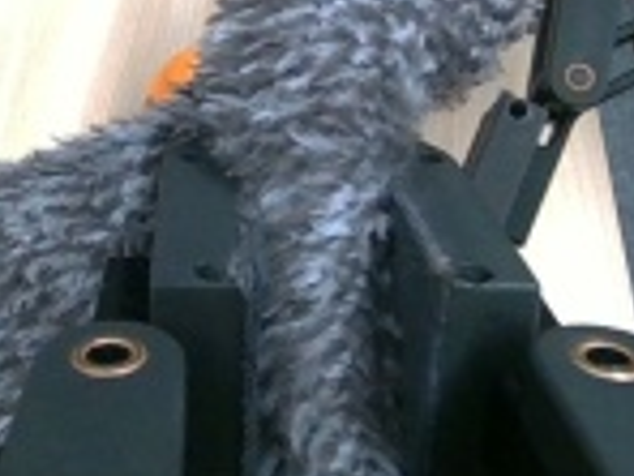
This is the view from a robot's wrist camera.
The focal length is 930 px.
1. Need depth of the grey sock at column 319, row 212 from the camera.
About 9.7 cm.
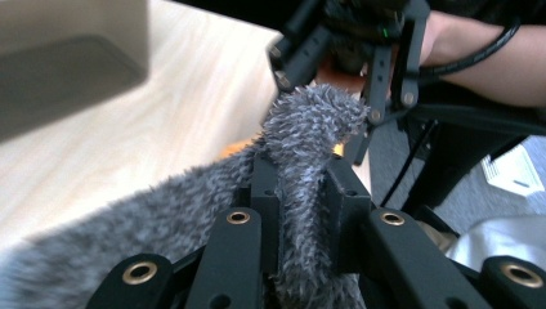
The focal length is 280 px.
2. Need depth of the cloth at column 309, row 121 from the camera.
About 10.9 cm.
